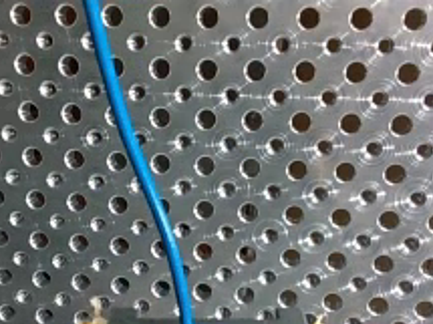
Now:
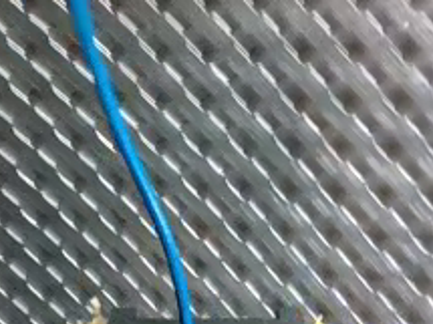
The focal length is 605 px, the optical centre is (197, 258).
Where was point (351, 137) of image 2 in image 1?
[343, 157]
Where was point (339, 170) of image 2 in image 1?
[332, 187]
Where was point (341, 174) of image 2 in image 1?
[334, 191]
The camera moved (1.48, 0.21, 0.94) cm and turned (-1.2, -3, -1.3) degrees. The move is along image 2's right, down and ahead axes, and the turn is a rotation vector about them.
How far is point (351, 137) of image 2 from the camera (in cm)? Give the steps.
Same point in image 1: (343, 157)
Lens distortion: small
Without the rotation = (343, 157) rotated by (1.2, 3, 1.3) degrees = (380, 146)
Shift in x = 380 - 351 = 29 px
Pixels from centre = 380 - 197 = 183 px
Depth = (focal length * move right - pixels from centre * move ahead) / shift = (605 * 1.48 - 183 * 0.94) / 29 = (895.4 - 172.02) / 29 = 723.38 / 29 = 24.9 cm
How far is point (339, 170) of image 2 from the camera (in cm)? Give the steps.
Same point in image 1: (332, 187)
Lens distortion: small
Without the rotation = (332, 187) rotated by (1.2, 3, 1.3) degrees = (368, 177)
Shift in x = 368 - 339 = 29 px
Pixels from centre = 368 - 197 = 171 px
Depth = (focal length * move right - pixels from centre * move ahead) / shift = (605 * 1.48 - 171 * 0.94) / 29 = (895.4 - 160.74) / 29 = 734.66 / 29 = 25.3 cm
